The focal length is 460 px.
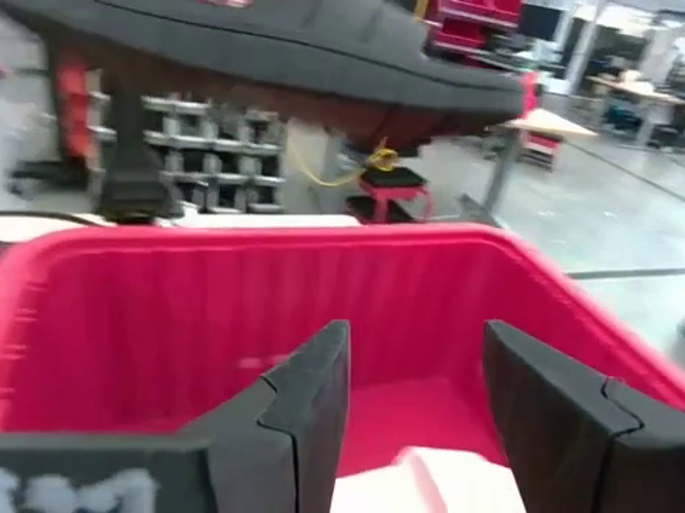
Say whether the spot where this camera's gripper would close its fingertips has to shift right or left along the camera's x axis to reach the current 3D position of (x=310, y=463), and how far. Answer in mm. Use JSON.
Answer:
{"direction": "left", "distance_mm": 22}

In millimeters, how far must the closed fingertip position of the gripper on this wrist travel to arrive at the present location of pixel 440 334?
427

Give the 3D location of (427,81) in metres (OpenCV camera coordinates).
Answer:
(0.039, -0.080, 0.210)

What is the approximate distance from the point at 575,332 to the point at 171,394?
0.365 m

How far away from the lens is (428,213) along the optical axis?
295.9 cm

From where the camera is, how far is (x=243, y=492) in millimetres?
42

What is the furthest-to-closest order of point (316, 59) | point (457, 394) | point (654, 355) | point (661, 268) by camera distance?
point (661, 268)
point (457, 394)
point (654, 355)
point (316, 59)

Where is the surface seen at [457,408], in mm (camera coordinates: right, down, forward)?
(132, 174, 519)

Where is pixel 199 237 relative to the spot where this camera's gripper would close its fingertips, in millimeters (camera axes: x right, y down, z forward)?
(-129, -34, 260)

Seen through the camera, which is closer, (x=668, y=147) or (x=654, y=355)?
(x=654, y=355)

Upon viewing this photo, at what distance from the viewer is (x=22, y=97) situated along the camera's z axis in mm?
2412

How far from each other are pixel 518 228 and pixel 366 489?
298.4 centimetres

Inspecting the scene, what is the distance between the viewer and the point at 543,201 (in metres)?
3.594

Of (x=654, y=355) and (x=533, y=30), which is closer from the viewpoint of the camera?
(x=654, y=355)

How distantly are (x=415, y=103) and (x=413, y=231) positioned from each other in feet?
0.780

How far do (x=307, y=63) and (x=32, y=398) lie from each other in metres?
0.261

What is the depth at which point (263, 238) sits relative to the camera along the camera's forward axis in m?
0.386

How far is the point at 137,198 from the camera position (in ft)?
1.939

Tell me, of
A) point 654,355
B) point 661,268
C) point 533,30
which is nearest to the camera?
point 654,355

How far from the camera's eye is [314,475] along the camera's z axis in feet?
0.227

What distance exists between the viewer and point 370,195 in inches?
100.80

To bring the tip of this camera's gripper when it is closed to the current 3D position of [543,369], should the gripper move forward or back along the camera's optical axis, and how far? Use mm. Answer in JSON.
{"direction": "back", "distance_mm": 33}

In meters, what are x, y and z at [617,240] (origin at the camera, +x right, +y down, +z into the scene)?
(1.975, -0.118, 3.183)

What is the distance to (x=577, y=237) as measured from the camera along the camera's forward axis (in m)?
3.132

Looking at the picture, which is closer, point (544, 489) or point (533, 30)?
point (544, 489)

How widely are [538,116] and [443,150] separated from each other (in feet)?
4.987

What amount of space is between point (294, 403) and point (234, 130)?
2.258 meters
